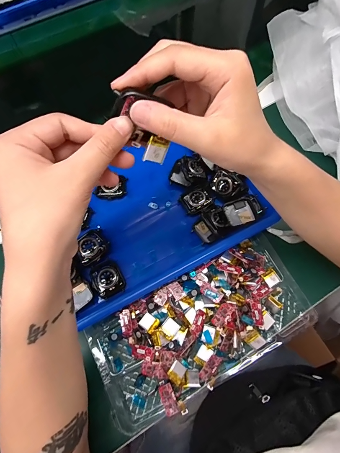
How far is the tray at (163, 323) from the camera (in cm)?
32.4
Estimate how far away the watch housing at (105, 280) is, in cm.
33.4
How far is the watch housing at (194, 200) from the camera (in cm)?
37.1
